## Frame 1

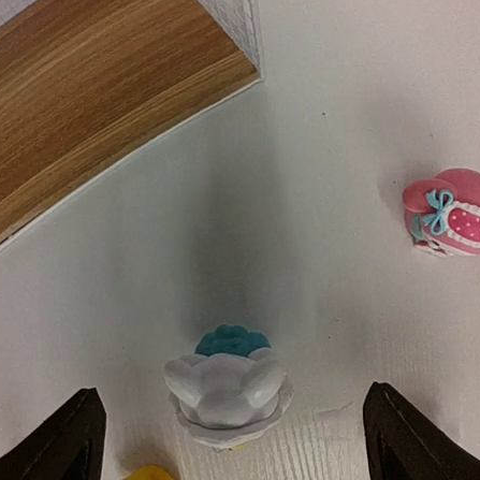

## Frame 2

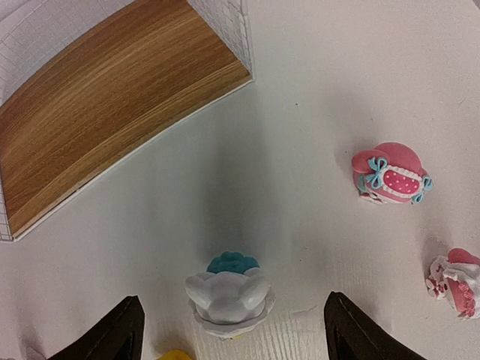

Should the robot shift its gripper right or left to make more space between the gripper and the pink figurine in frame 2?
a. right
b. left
b.

